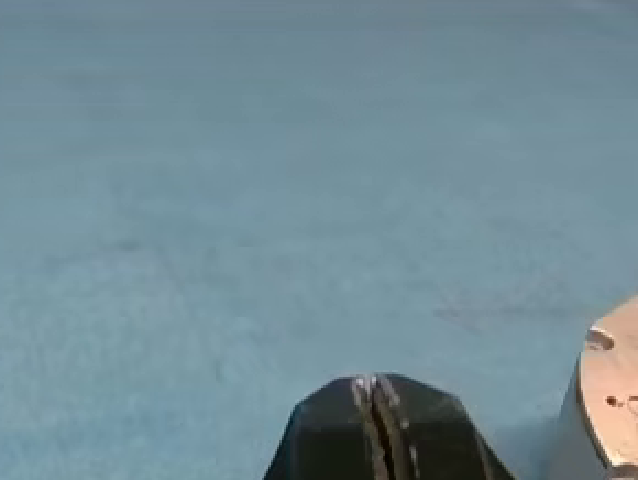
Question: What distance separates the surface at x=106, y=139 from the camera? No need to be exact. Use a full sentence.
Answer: The surface at x=106, y=139 is at a depth of 31 centimeters.

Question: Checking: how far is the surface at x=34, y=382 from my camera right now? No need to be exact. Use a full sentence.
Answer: From the viewpoint of this photo, the surface at x=34, y=382 is 20 centimeters away.

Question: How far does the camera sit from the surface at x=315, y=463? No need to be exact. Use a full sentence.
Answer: Seen from the camera, the surface at x=315, y=463 lies at a depth of 8 centimeters.

